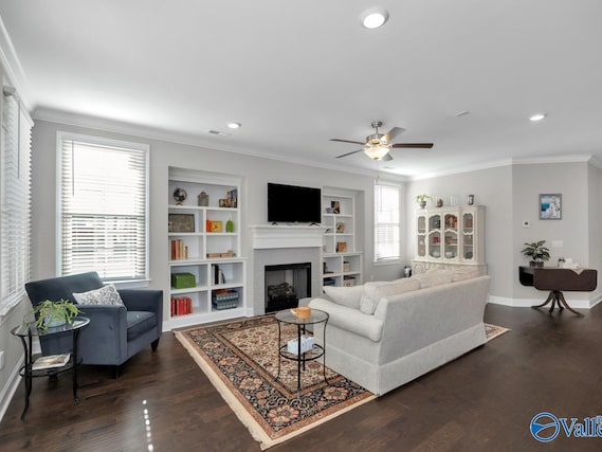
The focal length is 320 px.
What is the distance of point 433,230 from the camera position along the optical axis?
667cm

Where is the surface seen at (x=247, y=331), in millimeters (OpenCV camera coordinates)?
(-710, 1392, 4251)

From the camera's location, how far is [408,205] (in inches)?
296

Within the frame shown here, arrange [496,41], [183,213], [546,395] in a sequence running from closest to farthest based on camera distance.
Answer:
[496,41], [546,395], [183,213]

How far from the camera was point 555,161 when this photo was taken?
5.61m

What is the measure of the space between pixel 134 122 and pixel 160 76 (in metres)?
1.39

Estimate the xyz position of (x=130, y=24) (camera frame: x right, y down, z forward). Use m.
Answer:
(-1.10, -1.30, 2.09)

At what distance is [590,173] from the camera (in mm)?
5612

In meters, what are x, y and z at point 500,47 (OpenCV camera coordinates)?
(1.42, -1.27, 2.29)

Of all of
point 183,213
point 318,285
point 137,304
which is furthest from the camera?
point 318,285

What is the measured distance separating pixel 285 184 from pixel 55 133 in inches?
124

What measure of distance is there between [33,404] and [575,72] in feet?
16.6

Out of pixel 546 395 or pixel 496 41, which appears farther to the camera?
pixel 546 395

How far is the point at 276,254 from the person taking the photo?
530 cm

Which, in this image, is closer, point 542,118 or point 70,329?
point 70,329

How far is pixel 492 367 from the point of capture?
10.3ft

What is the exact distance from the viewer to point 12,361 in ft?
9.07

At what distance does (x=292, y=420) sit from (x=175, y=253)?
3.10m

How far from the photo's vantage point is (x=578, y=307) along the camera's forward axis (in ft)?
18.2

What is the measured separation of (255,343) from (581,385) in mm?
3133

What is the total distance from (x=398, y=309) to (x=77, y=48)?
313 cm

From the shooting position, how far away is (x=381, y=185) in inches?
279

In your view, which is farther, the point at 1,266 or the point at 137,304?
the point at 137,304
